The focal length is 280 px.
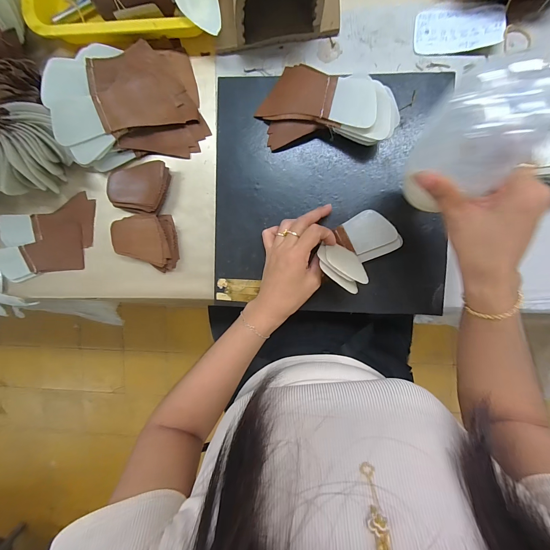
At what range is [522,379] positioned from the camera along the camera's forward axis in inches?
11.22

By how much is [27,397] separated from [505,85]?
188.6 cm

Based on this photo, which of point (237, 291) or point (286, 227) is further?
point (237, 291)

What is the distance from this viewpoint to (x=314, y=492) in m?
0.187

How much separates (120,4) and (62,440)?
1.668 m

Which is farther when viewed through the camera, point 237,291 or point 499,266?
point 237,291

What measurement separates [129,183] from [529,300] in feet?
1.872

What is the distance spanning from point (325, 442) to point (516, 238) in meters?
0.223

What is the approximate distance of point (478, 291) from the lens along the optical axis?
0.257 meters

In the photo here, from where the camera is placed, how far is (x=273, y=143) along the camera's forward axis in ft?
1.197

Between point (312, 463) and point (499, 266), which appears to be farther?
point (499, 266)

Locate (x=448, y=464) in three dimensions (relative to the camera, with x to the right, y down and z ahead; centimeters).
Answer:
(12.1, 13.1, 19.4)

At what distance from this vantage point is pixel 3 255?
1.403 ft

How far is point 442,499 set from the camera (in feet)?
0.573

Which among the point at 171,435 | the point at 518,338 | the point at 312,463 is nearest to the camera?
the point at 312,463

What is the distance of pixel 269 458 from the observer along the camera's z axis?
20.9cm

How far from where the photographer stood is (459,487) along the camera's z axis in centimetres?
18.3

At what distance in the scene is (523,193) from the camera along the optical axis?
0.700 ft

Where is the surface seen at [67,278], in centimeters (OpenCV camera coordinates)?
(-32.2, 0.5, 43.3)

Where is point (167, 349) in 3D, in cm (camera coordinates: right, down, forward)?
(-46.5, 32.3, 120.4)

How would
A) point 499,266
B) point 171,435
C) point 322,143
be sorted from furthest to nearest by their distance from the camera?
1. point 322,143
2. point 171,435
3. point 499,266

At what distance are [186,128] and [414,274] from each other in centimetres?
37.4

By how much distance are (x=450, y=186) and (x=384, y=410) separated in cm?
19.8
